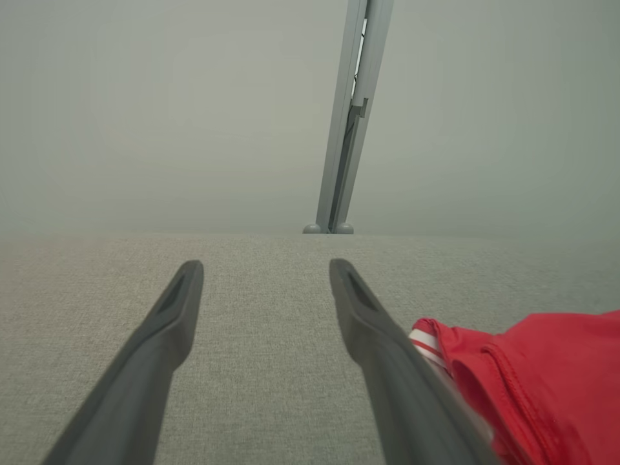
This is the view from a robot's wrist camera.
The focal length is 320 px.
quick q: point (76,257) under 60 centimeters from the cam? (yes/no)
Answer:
Yes.
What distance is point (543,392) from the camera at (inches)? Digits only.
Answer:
6.9
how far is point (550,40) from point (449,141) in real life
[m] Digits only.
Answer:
0.240
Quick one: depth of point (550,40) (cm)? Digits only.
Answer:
62.7
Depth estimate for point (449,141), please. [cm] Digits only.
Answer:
69.7
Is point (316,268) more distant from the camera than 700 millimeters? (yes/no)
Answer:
No.
